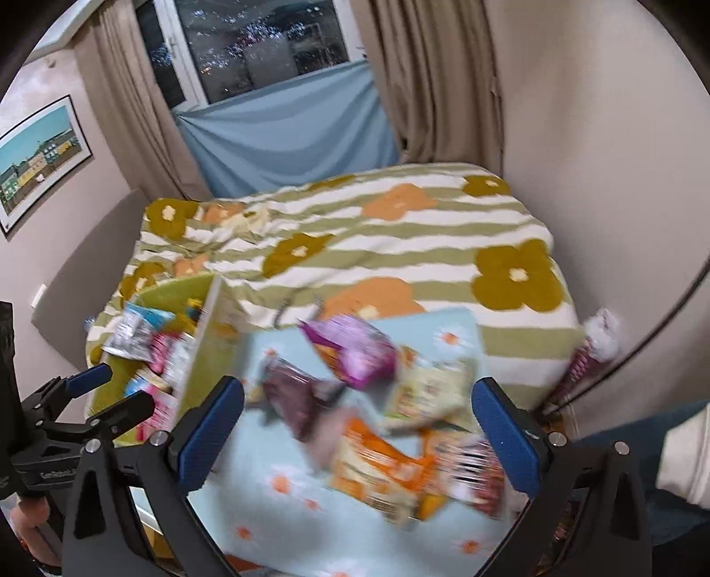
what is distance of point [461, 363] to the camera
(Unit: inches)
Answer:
11.6 in
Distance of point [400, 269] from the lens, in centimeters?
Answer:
77.5 cm
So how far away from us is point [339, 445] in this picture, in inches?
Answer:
11.3 in
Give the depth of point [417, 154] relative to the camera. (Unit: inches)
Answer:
46.8 in
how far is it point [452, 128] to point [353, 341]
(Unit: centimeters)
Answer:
129.0 cm
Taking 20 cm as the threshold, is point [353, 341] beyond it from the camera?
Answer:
yes
